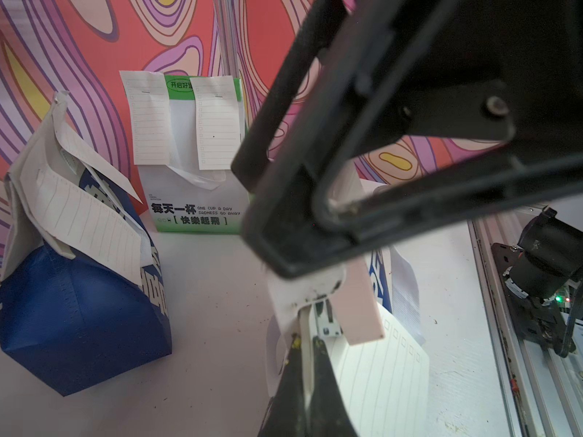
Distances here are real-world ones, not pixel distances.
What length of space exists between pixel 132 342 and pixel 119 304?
6.1 centimetres

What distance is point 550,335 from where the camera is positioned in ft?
1.099

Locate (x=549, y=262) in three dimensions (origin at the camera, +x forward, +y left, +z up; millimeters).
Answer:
(336, -376, -60)

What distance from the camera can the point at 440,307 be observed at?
0.389m

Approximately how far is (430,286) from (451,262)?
0.084 m

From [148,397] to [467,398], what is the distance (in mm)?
391

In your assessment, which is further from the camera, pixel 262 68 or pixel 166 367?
pixel 262 68

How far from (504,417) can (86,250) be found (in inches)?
18.71

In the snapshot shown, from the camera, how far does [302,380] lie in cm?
7.3

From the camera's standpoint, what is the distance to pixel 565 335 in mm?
332

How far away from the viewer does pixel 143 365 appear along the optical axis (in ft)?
1.094

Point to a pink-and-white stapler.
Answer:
(359, 302)

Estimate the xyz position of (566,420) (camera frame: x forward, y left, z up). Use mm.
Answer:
(274, -326, -224)

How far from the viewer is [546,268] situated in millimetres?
350

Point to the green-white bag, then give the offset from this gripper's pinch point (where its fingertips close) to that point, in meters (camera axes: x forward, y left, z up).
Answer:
(194, 197), offset (0.378, 0.187, 0.087)

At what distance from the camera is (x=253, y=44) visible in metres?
0.686

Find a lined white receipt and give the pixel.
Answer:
(380, 378)

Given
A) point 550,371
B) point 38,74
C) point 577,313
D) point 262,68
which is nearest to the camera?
point 550,371

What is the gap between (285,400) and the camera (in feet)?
0.218

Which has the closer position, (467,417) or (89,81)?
(467,417)
